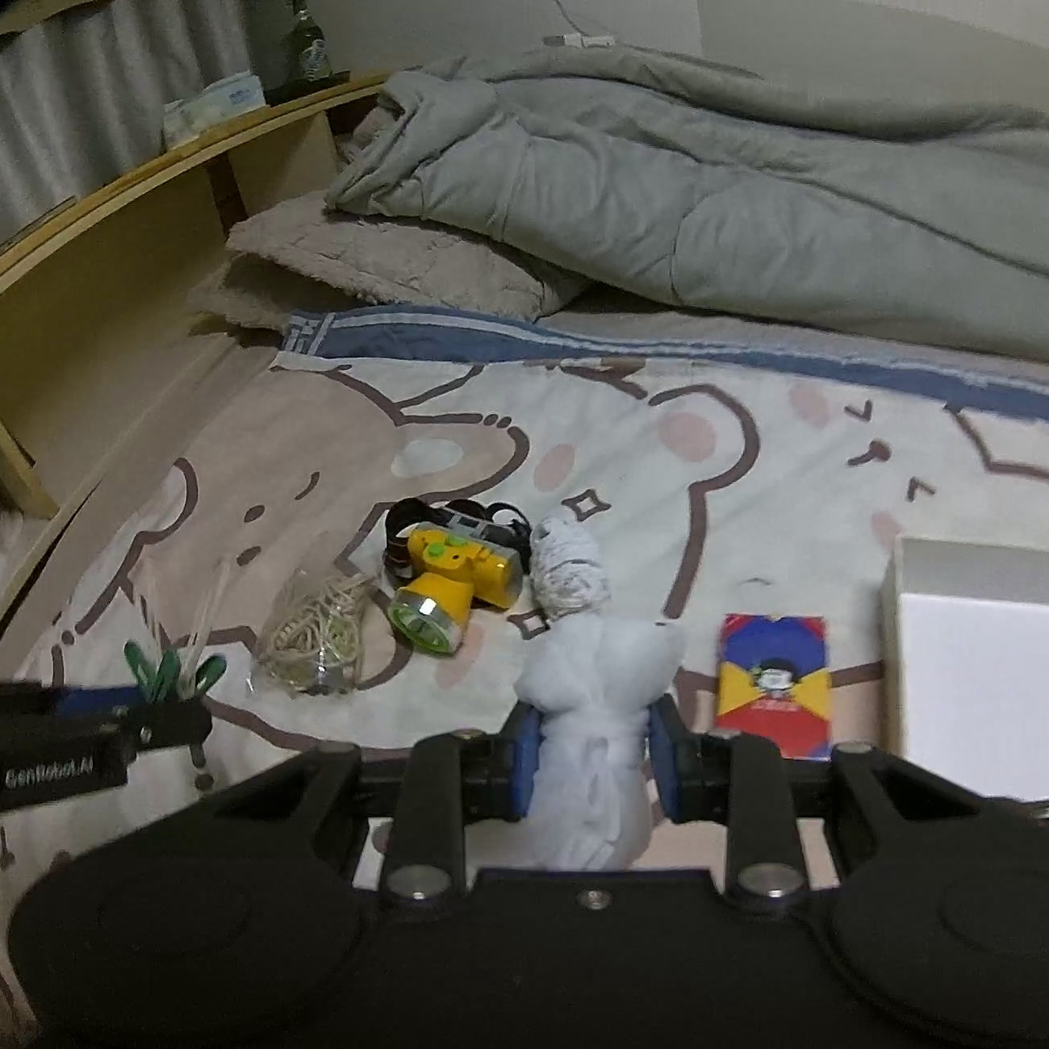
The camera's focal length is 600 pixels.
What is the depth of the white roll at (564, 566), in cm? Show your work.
Physical span ≈ 4.5 cm
Endpoints: (530, 576), (601, 557)
Span in pixels = √((601 − 530)² + (576 − 557)²) = 73 px
Depth = focal length × physical span ÷ span in pixels = 600 × 4.5 ÷ 73 = 37.0 cm
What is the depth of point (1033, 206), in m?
0.485
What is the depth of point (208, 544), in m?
0.428
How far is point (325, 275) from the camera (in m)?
0.570
